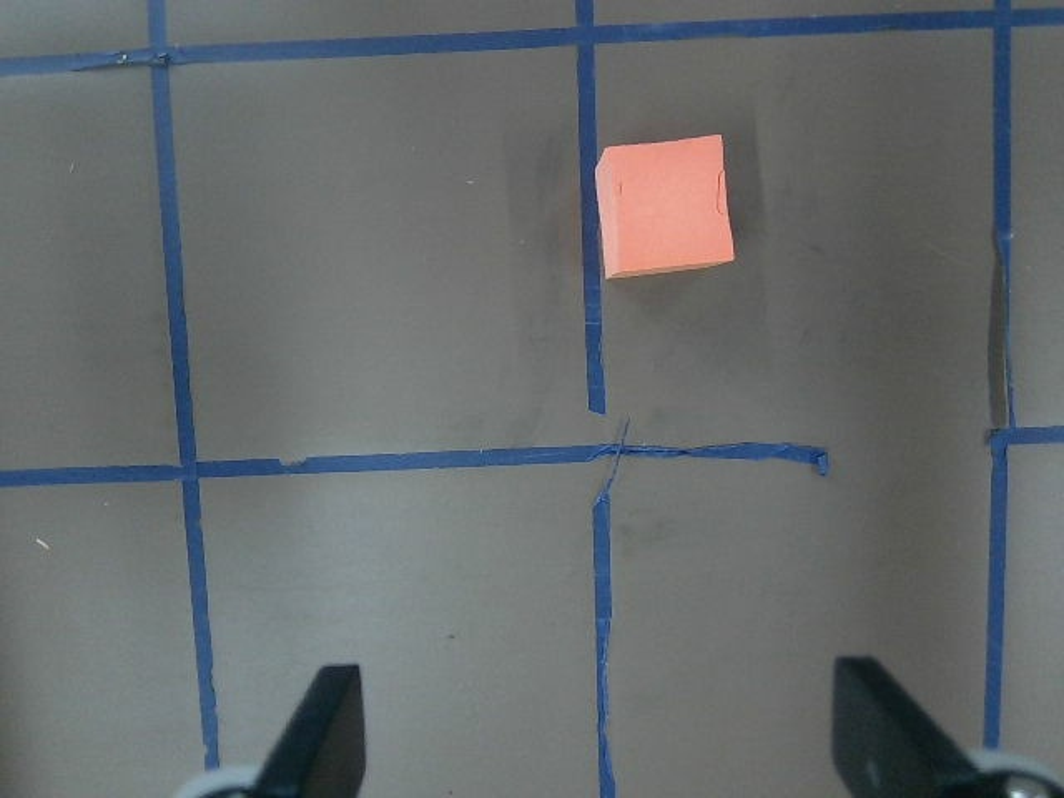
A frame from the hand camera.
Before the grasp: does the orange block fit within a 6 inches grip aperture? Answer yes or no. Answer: yes
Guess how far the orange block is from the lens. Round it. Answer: Roughly 15 inches from the viewpoint.
